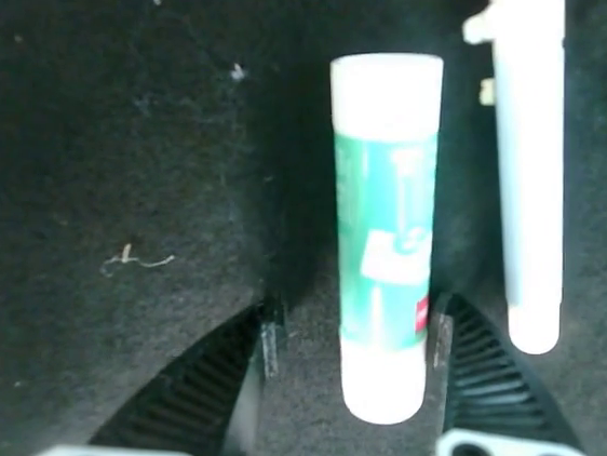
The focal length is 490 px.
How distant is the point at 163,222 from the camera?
0.394 ft

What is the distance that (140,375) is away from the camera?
0.459 ft

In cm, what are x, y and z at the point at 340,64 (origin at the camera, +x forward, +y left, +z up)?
(9.6, -0.7, 3.2)

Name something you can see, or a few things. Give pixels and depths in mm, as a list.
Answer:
- green-and-white glue stick (386, 236): 104 mm
- white pen (531, 160): 104 mm

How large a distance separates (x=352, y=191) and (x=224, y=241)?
0.04 metres

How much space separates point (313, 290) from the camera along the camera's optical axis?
12.8cm

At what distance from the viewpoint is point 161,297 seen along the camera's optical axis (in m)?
0.13

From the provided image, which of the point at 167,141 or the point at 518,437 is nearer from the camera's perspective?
the point at 518,437

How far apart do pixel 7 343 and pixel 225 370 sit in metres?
0.07

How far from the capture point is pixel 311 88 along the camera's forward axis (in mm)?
107

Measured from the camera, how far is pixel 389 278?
0.11m

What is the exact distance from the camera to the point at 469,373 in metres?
0.10

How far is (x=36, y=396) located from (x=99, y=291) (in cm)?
4.2

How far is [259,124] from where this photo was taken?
110 millimetres

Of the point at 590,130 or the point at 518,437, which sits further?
the point at 590,130

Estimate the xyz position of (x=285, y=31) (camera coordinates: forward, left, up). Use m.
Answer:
(0.103, 0.004, 0.041)

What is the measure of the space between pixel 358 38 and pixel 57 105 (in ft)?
0.22
